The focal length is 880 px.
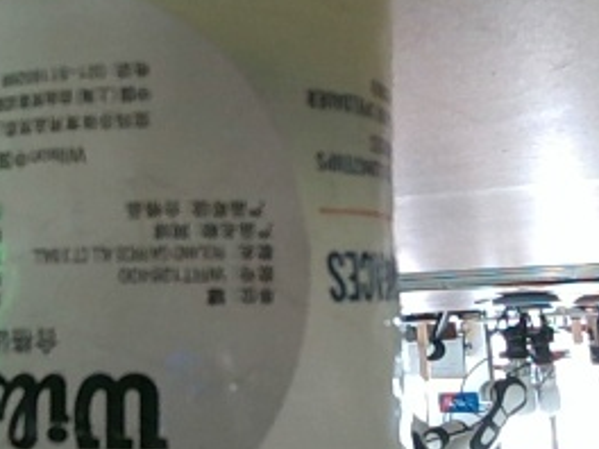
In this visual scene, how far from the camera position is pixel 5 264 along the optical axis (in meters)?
0.104

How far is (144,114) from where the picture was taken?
0.104 metres

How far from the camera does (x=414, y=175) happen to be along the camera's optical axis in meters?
0.495

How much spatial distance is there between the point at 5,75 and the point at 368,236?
51 mm

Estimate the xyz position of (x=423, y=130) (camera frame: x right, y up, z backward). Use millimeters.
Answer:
(52, 41, -379)

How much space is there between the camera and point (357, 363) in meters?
0.112

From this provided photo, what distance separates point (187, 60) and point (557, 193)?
0.514 metres

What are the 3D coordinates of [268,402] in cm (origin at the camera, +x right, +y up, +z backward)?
(-0.4, -2.0, -10.4)

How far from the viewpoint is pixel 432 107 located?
0.343 m

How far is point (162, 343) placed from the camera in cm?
10.1

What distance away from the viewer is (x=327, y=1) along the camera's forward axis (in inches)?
4.54

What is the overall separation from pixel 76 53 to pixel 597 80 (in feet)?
0.826

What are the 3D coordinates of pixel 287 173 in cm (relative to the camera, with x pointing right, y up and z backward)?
(-0.2, 0.6, -10.9)

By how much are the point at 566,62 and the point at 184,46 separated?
0.214 metres

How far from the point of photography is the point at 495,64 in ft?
0.948

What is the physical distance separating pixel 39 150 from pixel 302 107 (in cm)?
3.3

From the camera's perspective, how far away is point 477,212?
2.150ft

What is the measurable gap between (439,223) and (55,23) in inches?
25.01
